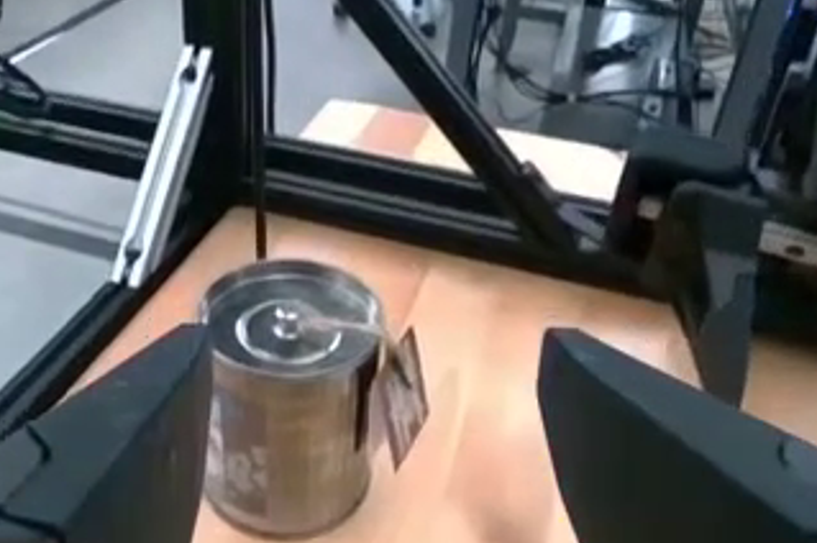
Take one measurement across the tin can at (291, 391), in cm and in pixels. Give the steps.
Actual span ≈ 11.2 cm
Edges: (291, 262), (291, 536)
Span in the image = 536 - 262 = 274 px
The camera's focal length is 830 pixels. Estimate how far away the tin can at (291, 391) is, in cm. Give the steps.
Depth = focal length * actual span / span in the image = 830 * 11.2 / 274 = 33.9 cm
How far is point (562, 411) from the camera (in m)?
0.100
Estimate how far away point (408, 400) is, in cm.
33.4
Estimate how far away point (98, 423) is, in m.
0.076
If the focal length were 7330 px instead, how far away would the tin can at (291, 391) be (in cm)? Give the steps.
Depth = focal length * actual span / span in the image = 7330 * 11.2 / 274 = 299.6 cm
